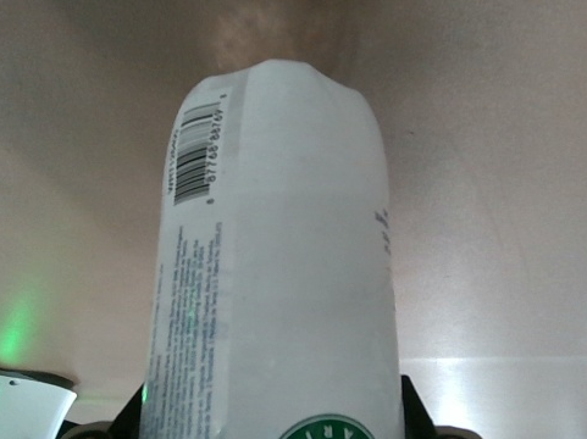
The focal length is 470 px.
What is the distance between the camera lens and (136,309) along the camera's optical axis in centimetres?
43.5

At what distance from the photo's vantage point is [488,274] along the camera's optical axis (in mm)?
337

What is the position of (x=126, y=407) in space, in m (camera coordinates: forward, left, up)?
(0.130, 0.046, -0.052)

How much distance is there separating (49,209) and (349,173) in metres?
0.24

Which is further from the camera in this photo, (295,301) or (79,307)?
(79,307)

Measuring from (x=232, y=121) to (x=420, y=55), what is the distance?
0.09m

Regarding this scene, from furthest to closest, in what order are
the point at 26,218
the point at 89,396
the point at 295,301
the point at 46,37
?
the point at 89,396, the point at 26,218, the point at 46,37, the point at 295,301

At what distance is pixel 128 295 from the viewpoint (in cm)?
40.8

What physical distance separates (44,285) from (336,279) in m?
0.36

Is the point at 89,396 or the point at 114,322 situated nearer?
the point at 114,322

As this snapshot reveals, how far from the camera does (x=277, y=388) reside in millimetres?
105

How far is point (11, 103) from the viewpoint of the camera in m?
0.22

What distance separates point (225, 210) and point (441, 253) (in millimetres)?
227

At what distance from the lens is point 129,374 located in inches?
25.43

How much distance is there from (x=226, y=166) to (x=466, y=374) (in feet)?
1.71

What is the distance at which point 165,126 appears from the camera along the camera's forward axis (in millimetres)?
229

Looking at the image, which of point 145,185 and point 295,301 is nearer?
point 295,301

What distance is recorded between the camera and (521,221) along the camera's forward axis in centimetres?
27.7

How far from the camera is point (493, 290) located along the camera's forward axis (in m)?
0.36

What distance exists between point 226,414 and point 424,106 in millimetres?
157

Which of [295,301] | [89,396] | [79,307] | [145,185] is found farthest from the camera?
[89,396]

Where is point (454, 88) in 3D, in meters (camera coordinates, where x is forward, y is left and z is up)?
(0.198, -0.068, 0.055)

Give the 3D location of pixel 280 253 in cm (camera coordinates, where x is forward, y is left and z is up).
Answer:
(11.6, 0.3, -0.8)
